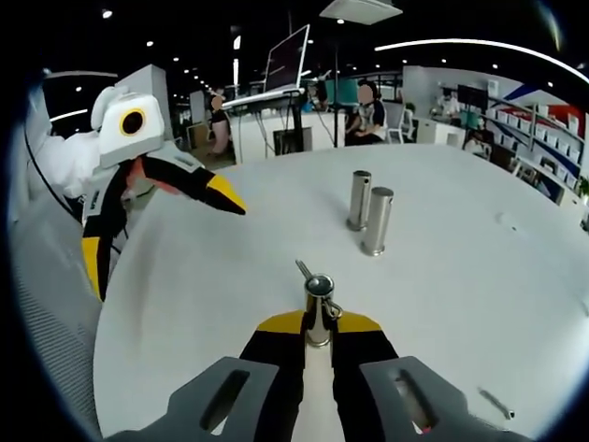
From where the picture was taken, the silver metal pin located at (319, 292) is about 3.3in away.
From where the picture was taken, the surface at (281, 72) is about 22.6in away.
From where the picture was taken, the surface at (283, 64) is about 21.8in away.
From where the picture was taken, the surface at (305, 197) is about 11.5in away.
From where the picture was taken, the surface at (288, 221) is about 9.5in away.
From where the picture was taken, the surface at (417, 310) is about 4.8in away.
